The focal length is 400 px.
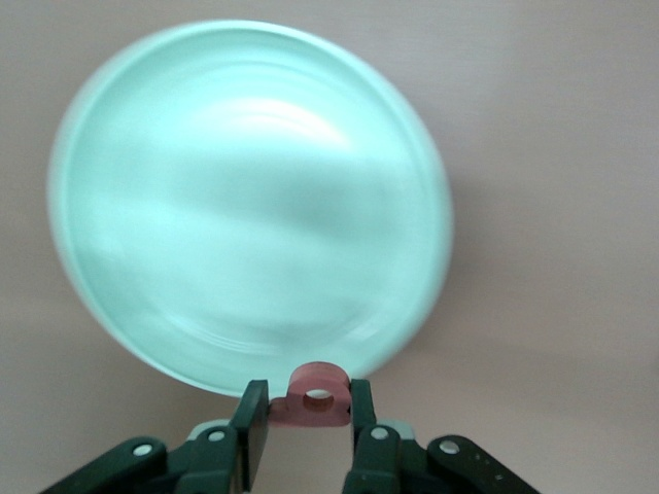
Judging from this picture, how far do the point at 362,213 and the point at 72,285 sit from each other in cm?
18.3

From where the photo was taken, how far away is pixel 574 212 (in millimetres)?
222

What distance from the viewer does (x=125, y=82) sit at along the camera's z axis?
7.39 inches

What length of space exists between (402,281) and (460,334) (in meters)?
0.06

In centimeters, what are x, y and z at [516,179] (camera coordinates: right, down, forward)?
(10.0, -3.9, 21.7)

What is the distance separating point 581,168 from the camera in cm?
21.4

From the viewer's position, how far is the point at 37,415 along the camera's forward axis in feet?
0.91

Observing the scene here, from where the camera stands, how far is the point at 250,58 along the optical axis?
7.40 inches

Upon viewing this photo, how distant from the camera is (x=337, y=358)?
0.23m

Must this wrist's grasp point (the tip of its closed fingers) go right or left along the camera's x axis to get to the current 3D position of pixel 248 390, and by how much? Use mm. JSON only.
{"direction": "left", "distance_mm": 21}

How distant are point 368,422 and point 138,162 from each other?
175 mm

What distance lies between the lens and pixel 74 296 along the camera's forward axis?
0.809 ft

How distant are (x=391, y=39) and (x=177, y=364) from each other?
8.42 inches

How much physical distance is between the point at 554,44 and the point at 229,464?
22.7 cm

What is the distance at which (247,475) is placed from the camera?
0.12 metres

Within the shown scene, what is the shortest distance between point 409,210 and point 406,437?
0.383 feet

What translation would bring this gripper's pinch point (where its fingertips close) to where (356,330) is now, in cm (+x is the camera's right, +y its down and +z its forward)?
(2.4, -1.6, 6.7)

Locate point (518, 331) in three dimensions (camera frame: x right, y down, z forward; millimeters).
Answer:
(115, 50, 247)

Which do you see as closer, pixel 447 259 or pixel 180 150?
pixel 180 150

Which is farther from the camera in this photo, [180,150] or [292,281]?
[292,281]

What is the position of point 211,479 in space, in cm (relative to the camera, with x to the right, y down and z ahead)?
(-2.8, 5.2, 9.0)

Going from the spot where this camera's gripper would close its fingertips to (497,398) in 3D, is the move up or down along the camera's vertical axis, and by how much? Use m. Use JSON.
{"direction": "down", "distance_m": 0.036}

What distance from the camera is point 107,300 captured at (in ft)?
0.73

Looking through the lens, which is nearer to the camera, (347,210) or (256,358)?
(347,210)

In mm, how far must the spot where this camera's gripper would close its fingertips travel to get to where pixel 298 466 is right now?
155
